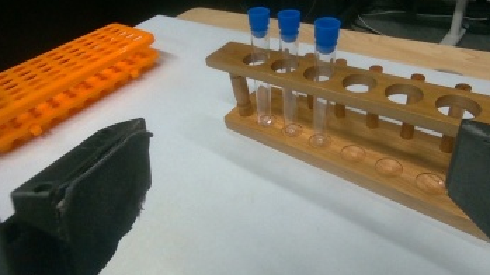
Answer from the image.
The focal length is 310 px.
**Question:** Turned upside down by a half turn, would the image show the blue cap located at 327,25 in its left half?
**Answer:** yes

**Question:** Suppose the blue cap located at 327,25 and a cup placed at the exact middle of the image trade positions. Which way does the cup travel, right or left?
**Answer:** right

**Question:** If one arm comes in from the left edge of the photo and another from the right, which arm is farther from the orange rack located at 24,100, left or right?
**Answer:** right

